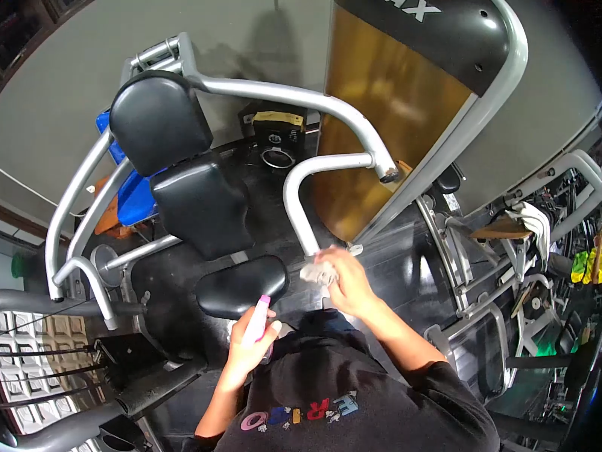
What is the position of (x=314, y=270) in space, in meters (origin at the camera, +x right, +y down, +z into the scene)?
(0.022, 0.072, 0.371)

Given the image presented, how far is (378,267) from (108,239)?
1.995 meters

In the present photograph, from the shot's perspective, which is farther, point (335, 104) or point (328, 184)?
point (328, 184)

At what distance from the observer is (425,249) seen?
1524 millimetres

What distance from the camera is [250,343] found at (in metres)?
0.319

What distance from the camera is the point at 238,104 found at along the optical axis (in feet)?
4.086

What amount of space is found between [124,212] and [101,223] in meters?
0.393

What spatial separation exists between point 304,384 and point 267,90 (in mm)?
617

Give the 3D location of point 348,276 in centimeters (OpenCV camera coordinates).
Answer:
(7.6, 7.9, 35.8)

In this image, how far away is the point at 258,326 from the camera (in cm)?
33.3

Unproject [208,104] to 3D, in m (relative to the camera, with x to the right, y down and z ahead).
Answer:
(-0.524, -0.723, 1.148)

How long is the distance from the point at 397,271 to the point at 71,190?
5.640 ft

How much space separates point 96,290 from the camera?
1.189 ft

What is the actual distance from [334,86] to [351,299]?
69.0cm

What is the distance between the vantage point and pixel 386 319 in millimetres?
362

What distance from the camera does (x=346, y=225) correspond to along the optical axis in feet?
4.475

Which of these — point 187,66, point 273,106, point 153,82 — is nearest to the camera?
point 153,82

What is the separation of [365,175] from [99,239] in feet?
5.841

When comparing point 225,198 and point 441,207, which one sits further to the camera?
point 441,207

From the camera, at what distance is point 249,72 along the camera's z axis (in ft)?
3.596

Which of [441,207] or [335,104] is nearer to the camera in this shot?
[335,104]

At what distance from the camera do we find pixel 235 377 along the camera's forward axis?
0.314 meters

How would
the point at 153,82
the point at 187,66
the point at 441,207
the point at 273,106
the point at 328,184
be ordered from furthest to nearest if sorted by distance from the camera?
the point at 441,207 > the point at 273,106 > the point at 328,184 > the point at 187,66 > the point at 153,82
